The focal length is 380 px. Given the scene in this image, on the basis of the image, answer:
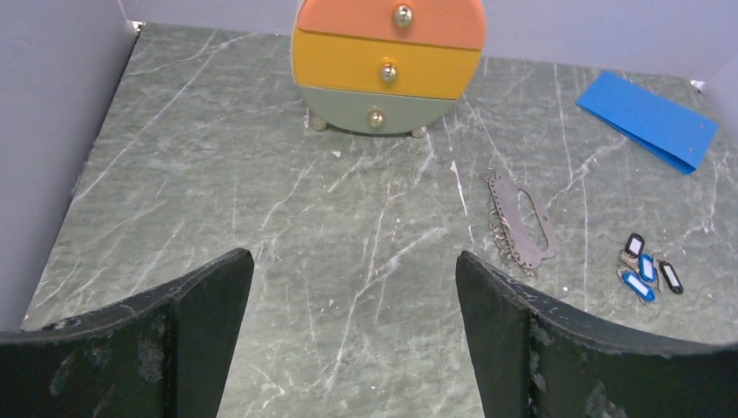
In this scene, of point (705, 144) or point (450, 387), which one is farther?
point (705, 144)

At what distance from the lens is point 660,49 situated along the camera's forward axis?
29.81 inches

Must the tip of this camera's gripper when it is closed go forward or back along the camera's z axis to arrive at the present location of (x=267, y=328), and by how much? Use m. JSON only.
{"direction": "forward", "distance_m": 0.258}

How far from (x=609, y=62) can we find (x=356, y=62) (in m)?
0.63

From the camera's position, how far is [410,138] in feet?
1.93

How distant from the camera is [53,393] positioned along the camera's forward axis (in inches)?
2.21

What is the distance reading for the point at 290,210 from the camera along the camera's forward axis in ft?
1.60

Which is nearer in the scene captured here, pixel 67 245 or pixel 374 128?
pixel 67 245

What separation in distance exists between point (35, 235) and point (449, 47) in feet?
1.69

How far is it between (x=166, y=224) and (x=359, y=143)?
0.932ft

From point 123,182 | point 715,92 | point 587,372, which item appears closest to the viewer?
point 587,372

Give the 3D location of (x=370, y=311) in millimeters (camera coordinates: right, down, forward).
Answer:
(3, 116, 436)

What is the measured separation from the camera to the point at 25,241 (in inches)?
15.78

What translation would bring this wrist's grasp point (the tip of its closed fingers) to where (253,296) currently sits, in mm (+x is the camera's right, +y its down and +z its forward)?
(-123, 79, 275)

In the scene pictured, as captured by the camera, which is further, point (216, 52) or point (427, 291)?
point (216, 52)

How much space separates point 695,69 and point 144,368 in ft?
3.62

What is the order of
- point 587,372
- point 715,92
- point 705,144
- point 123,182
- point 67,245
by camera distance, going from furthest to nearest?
point 715,92 → point 705,144 → point 123,182 → point 67,245 → point 587,372

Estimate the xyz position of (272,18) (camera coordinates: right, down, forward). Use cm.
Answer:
(-16.6, -33.6, 65.2)

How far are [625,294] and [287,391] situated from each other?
45.0 cm

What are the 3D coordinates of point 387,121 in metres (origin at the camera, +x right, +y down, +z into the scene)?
(0.028, -0.127, 0.533)

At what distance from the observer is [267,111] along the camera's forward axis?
1.880 feet

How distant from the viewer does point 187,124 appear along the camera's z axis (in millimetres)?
536

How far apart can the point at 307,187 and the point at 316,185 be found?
12mm

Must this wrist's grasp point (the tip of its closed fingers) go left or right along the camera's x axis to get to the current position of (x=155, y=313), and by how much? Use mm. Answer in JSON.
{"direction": "left", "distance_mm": 42}

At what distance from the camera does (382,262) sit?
47.0 centimetres

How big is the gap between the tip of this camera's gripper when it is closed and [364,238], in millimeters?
336

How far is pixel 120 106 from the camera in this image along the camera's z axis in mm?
534
